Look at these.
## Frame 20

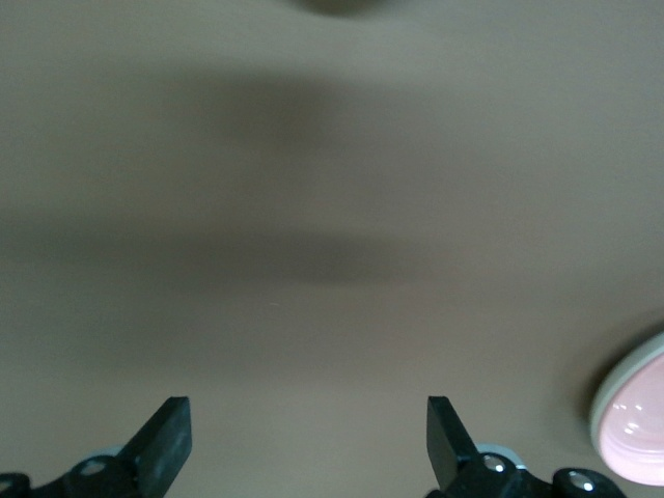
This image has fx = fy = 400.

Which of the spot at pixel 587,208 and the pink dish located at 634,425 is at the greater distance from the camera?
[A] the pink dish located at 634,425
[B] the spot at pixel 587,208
A
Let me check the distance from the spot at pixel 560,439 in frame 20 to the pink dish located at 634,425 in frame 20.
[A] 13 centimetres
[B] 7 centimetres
B
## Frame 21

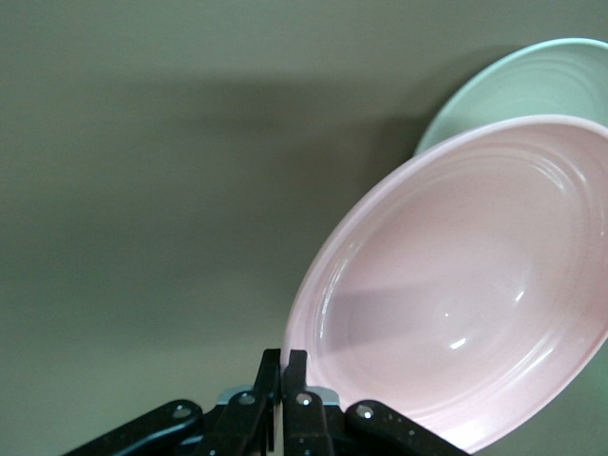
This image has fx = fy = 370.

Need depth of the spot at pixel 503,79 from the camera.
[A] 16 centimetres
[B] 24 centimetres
B
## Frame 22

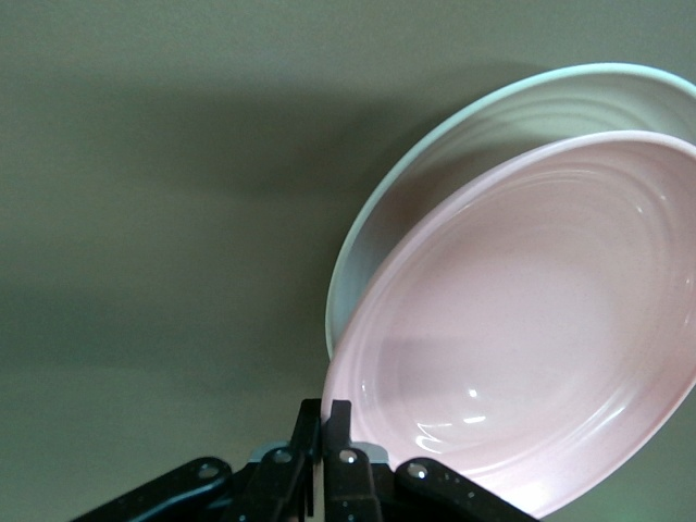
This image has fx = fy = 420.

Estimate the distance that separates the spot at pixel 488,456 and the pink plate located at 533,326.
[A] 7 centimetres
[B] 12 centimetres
A
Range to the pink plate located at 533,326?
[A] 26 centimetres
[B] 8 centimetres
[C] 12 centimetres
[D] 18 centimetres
D
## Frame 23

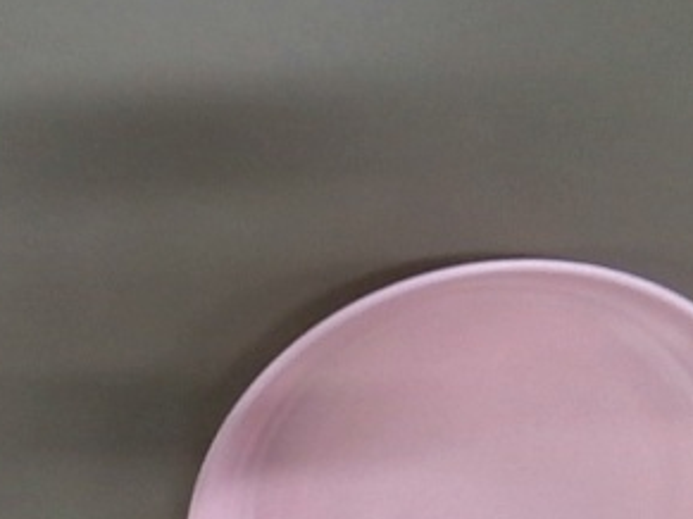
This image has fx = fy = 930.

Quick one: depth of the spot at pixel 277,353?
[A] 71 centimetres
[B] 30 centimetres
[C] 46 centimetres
B
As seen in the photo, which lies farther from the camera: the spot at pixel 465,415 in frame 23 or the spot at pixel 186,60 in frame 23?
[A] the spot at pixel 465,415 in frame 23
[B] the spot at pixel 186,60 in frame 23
A
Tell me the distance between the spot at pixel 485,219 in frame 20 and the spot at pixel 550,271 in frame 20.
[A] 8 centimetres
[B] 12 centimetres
A
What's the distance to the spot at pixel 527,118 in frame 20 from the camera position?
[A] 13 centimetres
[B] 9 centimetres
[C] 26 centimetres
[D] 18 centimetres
C
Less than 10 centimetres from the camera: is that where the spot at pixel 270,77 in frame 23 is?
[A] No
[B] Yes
A
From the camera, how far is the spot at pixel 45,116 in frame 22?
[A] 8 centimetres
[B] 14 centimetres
B
